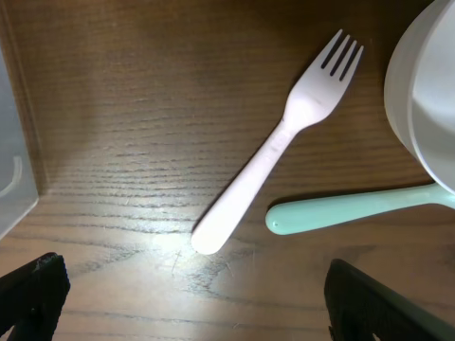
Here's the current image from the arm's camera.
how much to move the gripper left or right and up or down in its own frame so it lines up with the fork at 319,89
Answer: It's 7 cm to the right and 4 cm up in the gripper's frame.
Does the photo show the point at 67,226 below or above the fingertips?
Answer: In the photo, the point at 67,226 is above the fingertips.
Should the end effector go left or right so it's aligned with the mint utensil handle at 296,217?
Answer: Right, that's it.
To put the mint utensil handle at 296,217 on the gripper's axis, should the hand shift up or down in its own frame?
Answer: Move the gripper down.
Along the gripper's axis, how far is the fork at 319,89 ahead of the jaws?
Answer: Looks like 10 cm.
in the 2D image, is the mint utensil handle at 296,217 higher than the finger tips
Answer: Yes.
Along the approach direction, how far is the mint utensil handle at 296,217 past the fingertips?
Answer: Approx. 10 cm.
